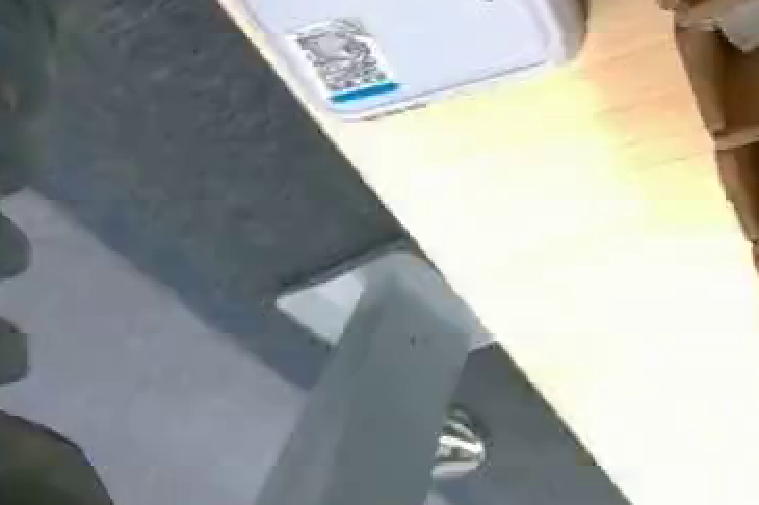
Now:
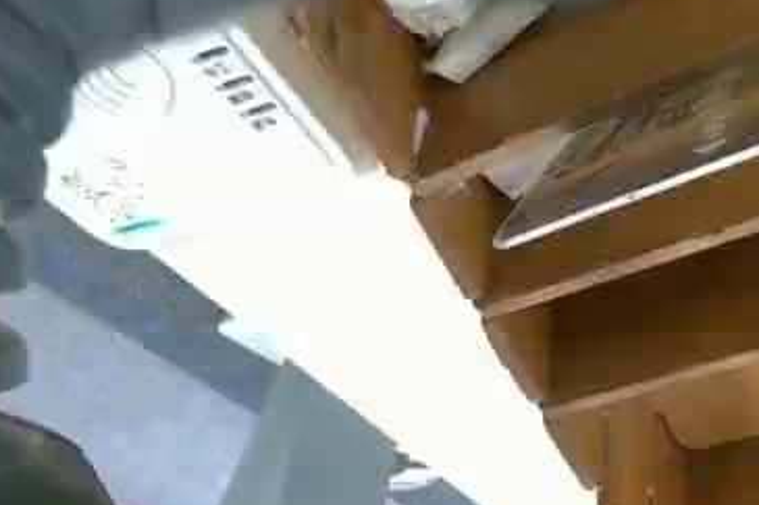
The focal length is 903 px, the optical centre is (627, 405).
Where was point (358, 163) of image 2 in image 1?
[572, 41]
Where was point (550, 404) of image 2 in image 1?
out of view
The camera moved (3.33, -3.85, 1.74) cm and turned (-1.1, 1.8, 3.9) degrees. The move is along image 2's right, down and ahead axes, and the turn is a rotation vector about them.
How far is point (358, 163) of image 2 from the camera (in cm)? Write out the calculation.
Same point in image 1: (572, 41)
Lens distortion: small
Without the rotation = (572, 41) rotated by (1.1, -1.8, -3.9) degrees = (517, 25)
Shift in x = 517 − 358 = 159 px
Pixels from centre = 517 − 627 = -110 px
Depth = (focal length × move right − pixels from centre × move ahead) / shift = (903 × 3.33 − (-110) × 1.74) / 159 = (3006.99 − (-191.4)) / 159 = 3198.39 / 159 = 20.1 cm
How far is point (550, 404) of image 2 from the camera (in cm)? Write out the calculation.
Same point in image 1: out of view, so can't triangulate
Depth by eye ≈ 16.5 cm
